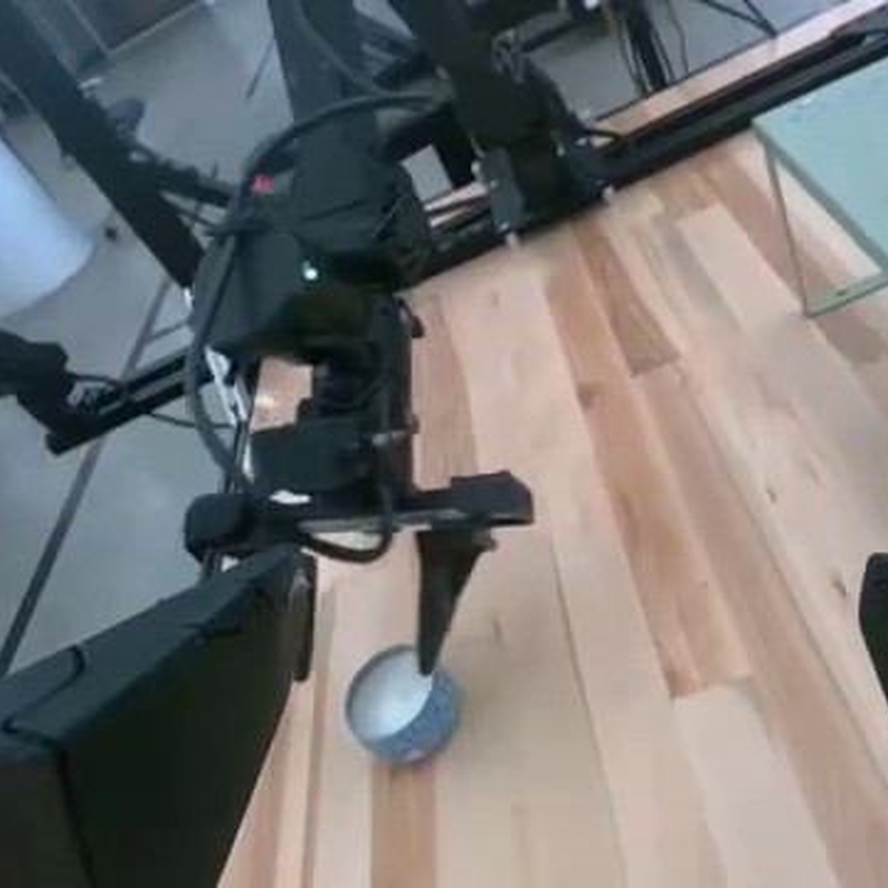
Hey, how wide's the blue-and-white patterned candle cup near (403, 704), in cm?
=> 6.5 centimetres
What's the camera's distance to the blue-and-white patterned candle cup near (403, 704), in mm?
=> 440 millimetres
